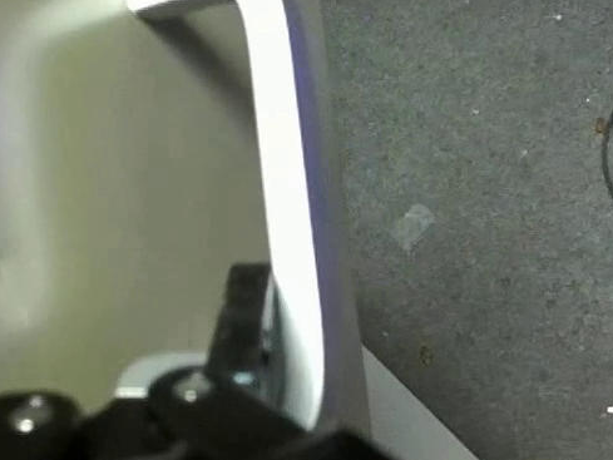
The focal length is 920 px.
(1) Length of the straight line joining the surface at (191, 416) and the surface at (505, 219)? (in feet) Roughly is fine.
Solution: approx 4 feet
(2) Are the camera and the surface at (454, 39) more than 10 feet apart? Write 1 for yes and 0 for no.
Solution: 0
(3) If you measured from the camera, would the surface at (231, 354) or the surface at (505, 219) be closer?
Solution: The surface at (231, 354), by the look of it.
(4) is the surface at (601, 360) nearer to camera compared to the surface at (191, 416)
Write 1 for yes and 0 for no.
Solution: 0
(5) Determine the additional camera distance of the surface at (469, 44) over the surface at (213, 374). (in feet) Roughly is fine.
Solution: Depth difference is 4 feet.
(6) Length of the straight line joining the surface at (454, 39) and the surface at (231, 354)? (in feet) Roughly is fine.
Solution: roughly 4 feet
